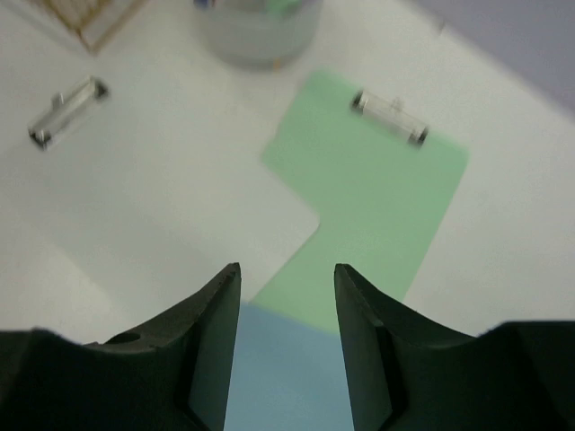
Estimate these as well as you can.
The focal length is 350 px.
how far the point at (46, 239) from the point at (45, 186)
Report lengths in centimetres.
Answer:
Looks like 5.4 centimeters.
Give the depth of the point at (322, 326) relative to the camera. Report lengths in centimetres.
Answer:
35.8 centimeters.
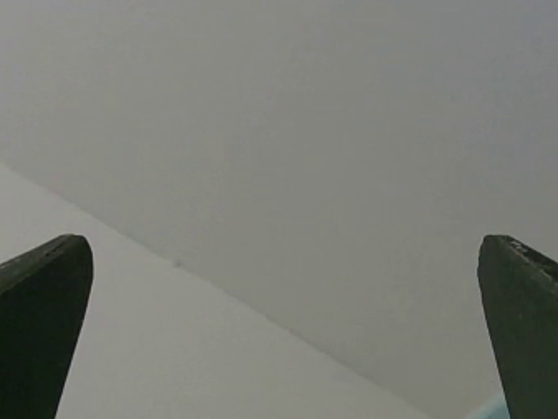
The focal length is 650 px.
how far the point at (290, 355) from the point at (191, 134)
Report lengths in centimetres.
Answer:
Looks like 16.8 centimeters.
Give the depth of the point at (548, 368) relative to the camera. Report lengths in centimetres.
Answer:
10.7 centimeters.
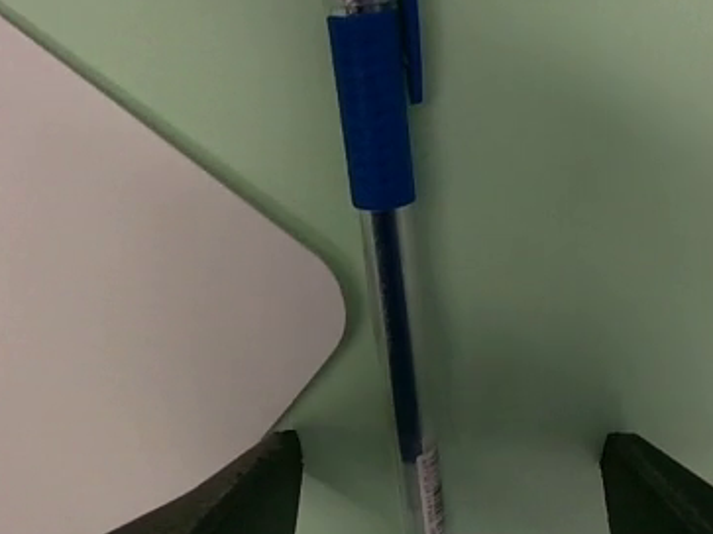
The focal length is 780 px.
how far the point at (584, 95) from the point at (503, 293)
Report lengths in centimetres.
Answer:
Looks like 3.6 centimeters.
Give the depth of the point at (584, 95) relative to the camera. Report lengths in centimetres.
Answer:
12.2 centimeters.
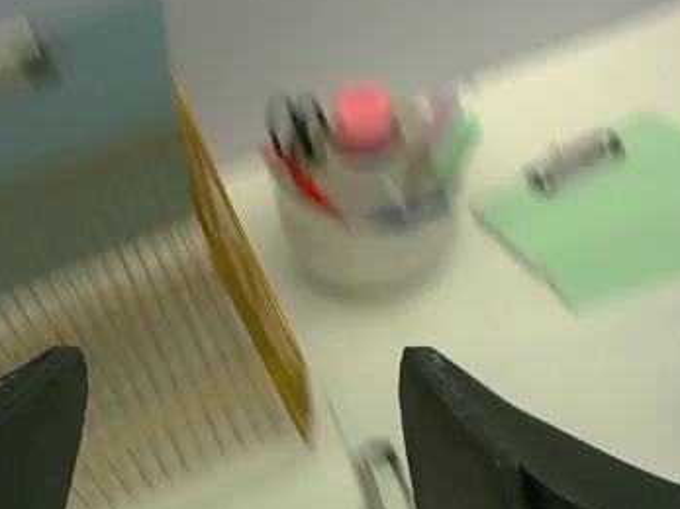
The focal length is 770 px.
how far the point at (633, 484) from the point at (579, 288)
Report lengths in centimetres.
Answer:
Looks like 53.7 centimeters.
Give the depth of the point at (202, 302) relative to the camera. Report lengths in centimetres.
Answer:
59.8 centimeters.
